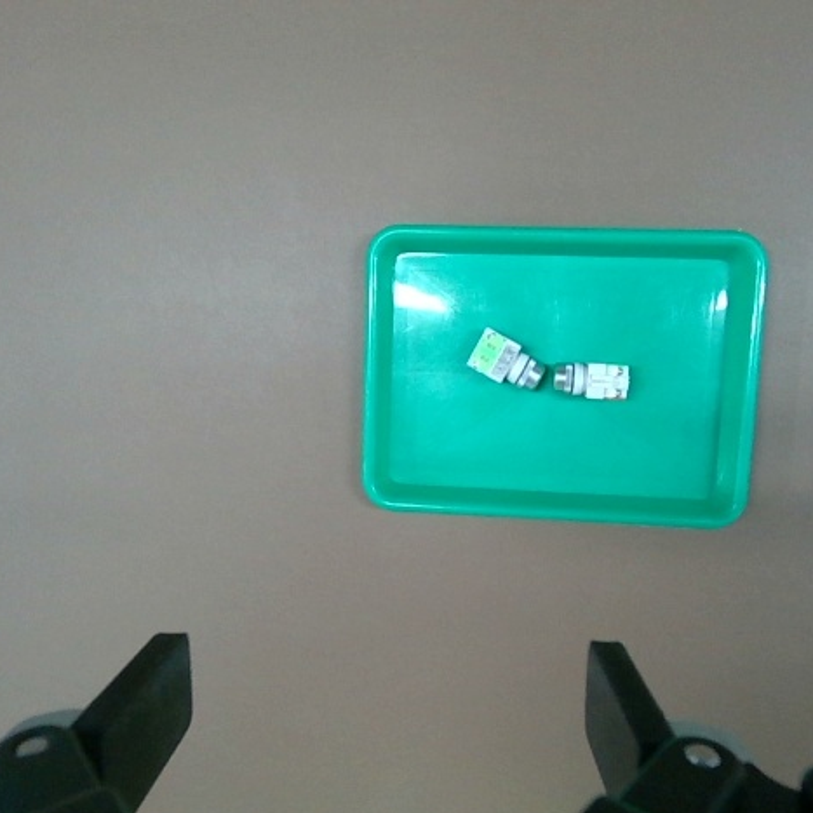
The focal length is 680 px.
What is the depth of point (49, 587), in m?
0.683
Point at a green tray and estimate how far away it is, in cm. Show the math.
Location: (660, 303)
Edge pixels: (366, 366), (755, 380)
Size in the image = √((755 - 366)² + (380 - 366)²) = 389 px
Actual size ≈ 33.6 cm
Depth = focal length × actual size / size in the image = 680 × 33.6 / 389 = 58.7 cm
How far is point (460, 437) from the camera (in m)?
0.622
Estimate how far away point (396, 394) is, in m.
0.623
